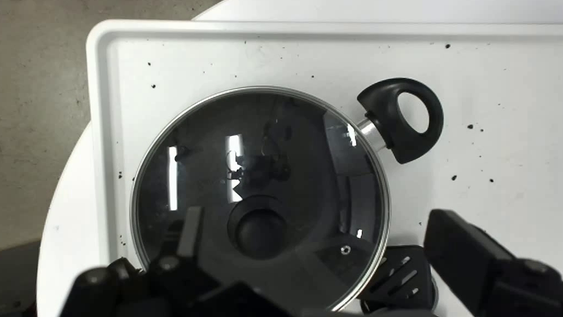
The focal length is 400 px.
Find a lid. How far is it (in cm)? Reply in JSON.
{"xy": [261, 157], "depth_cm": 39.1}
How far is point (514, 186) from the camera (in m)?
0.497
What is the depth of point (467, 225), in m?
0.140
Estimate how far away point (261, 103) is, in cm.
37.6
